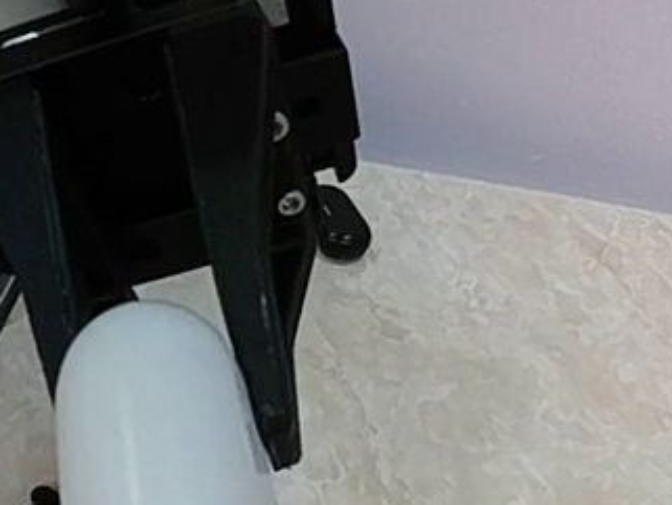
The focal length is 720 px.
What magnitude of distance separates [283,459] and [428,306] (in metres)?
0.377

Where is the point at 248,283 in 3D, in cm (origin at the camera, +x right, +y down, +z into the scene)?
(-1.3, 0.5, 10.9)

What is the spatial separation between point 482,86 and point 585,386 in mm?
277

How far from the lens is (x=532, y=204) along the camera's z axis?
0.583m

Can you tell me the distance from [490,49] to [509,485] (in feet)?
1.162

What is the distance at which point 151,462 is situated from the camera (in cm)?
8.0

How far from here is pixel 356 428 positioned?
1.301 feet

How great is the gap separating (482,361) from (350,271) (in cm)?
10.9

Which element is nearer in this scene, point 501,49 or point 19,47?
point 19,47

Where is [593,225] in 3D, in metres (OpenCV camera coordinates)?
(0.217, -0.020, 0.575)

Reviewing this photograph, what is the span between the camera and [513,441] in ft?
1.336

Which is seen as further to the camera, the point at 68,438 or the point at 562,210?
the point at 562,210

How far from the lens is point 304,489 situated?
1.191ft

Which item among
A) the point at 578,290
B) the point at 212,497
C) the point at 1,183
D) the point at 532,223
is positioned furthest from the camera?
the point at 532,223

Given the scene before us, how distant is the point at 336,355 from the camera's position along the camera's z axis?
433 millimetres

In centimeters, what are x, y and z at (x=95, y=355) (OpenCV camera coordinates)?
(-3.1, 1.4, 8.9)

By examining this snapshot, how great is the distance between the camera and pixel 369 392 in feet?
1.366

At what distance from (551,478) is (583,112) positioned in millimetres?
345

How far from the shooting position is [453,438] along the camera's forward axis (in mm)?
402

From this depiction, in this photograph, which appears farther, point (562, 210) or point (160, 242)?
point (562, 210)

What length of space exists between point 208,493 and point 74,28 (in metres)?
0.103

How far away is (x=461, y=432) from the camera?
1.332 feet

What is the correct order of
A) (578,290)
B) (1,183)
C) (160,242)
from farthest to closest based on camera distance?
(578,290) > (160,242) > (1,183)
